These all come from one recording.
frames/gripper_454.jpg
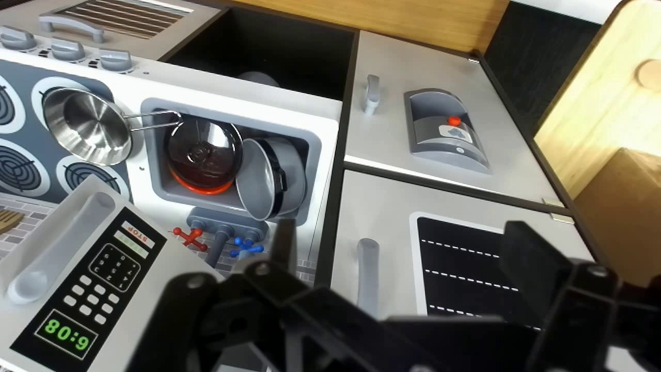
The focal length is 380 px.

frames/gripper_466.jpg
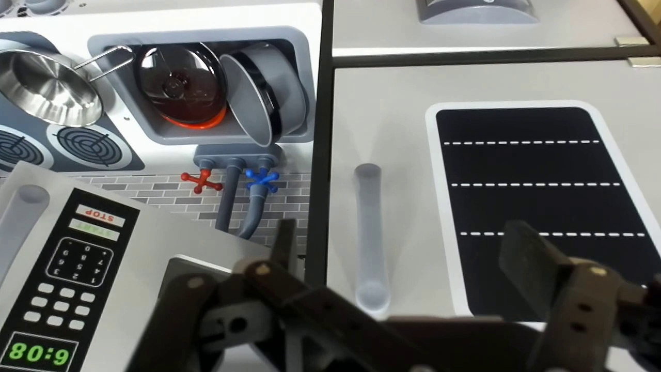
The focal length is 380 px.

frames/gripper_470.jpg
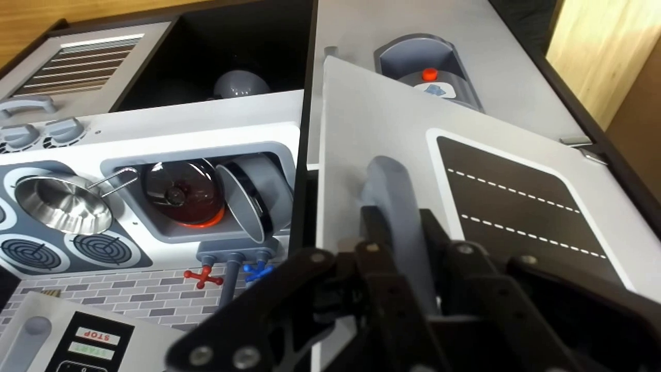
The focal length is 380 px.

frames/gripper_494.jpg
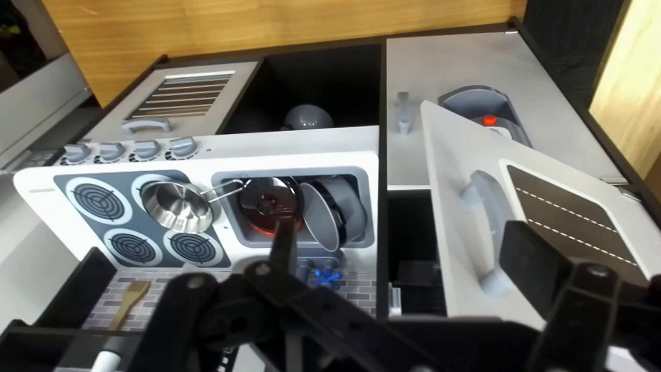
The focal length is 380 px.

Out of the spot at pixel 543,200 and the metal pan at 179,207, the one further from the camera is the metal pan at 179,207.
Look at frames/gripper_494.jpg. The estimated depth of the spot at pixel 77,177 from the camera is 66.1 centimetres.
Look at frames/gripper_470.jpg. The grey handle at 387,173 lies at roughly 17.0 centimetres from the camera.
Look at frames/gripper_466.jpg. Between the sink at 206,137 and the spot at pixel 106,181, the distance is 22.3 centimetres.
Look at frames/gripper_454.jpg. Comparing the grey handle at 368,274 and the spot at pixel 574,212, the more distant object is the spot at pixel 574,212.
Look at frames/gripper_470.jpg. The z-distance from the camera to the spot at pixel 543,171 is 28.9 centimetres.
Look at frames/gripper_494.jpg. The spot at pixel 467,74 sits 70.5 centimetres from the camera.
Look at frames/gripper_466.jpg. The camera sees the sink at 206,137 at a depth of 55.3 centimetres.
